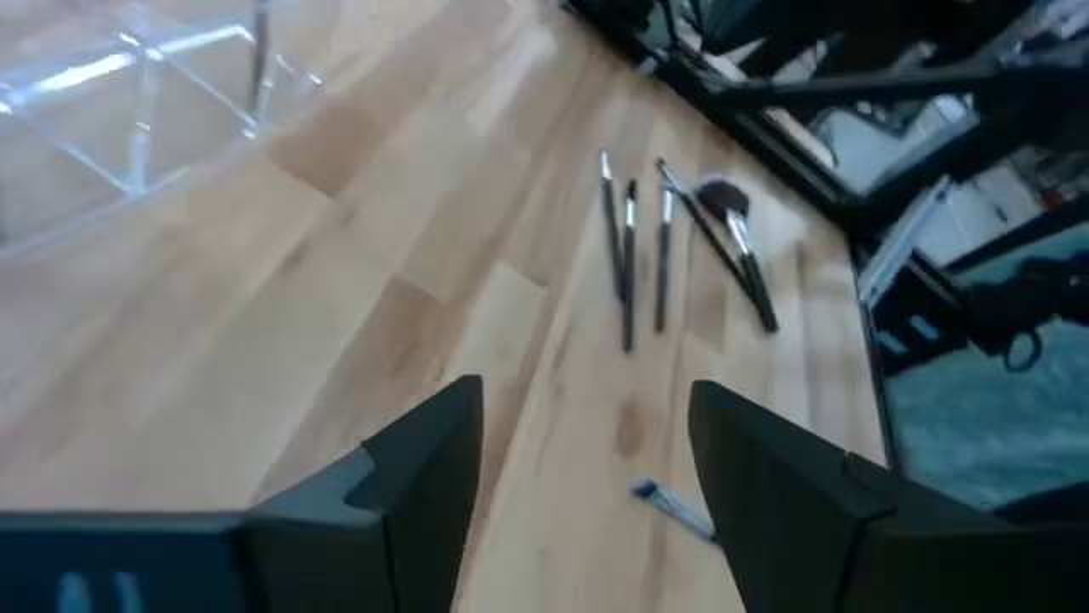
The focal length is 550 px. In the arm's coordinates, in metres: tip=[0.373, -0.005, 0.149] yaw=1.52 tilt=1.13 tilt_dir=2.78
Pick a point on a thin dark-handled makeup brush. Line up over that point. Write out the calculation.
Thin dark-handled makeup brush: at (633, 186)
Going straight down, the gripper lands at: (369, 570)
Error right in the picture: about 0.142 m
Error up in the picture: about 0.297 m
Picture right, in the arm's axes = (cos(yaw), sin(yaw)) = (cos(1.52), sin(1.52)) = (0.051, 0.999)
Picture up, in the arm's axes = (-sin(yaw), cos(yaw)) = (-0.999, 0.051)
Move = error right * picture right + error up * picture up = 0.142 * (0.051, 0.999) + 0.297 * (-0.999, 0.051) = (-0.289, 0.157) m
Target = tip + move = (0.373, -0.005) + (-0.289, 0.157) = (0.084, 0.152) m
Length of the move = sqrt((-0.289)^2 + 0.157^2) = 0.329 m
Lined up to begin with (within 0.02 m)? 0.329 >= 0.02, so no
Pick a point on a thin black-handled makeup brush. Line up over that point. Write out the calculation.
Thin black-handled makeup brush: at (720, 194)
Going straight down, the gripper lands at: (369, 570)
Error right in the picture: about 0.232 m
Error up in the picture: about 0.332 m
Picture right, in the arm's axes = (cos(yaw), sin(yaw)) = (cos(1.52), sin(1.52)) = (0.051, 0.999)
Picture up, in the arm's axes = (-sin(yaw), cos(yaw)) = (-0.999, 0.051)
Move = error right * picture right + error up * picture up = 0.232 * (0.051, 0.999) + 0.332 * (-0.999, 0.051) = (-0.320, 0.249) m
Target = tip + move = (0.373, -0.005) + (-0.320, 0.249) = (0.053, 0.244) m
Length of the move = sqrt((-0.320)^2 + 0.249^2) = 0.405 m
Lined up to begin with (within 0.02 m)? 0.405 >= 0.02, so no
